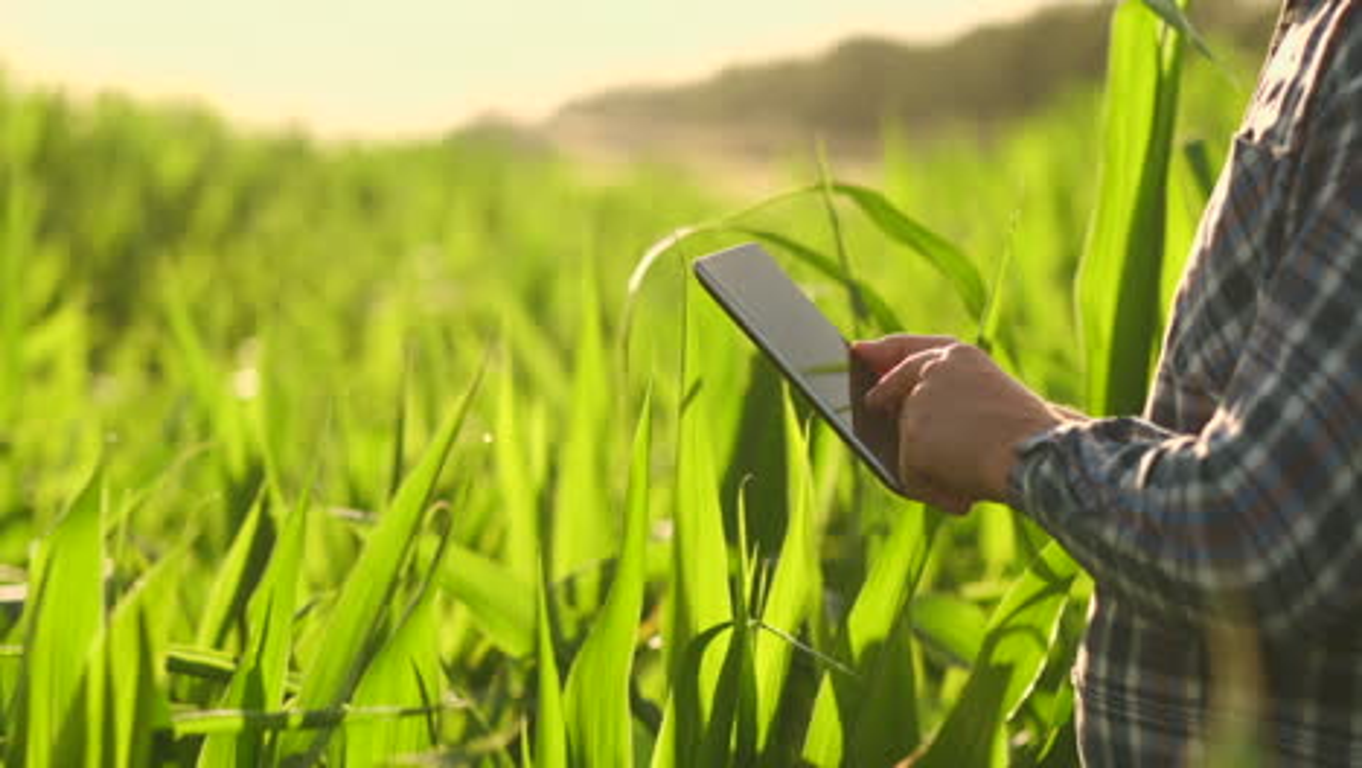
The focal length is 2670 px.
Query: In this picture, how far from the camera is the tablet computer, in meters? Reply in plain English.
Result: From the viewpoint of this photo, the tablet computer is 1.77 meters away.
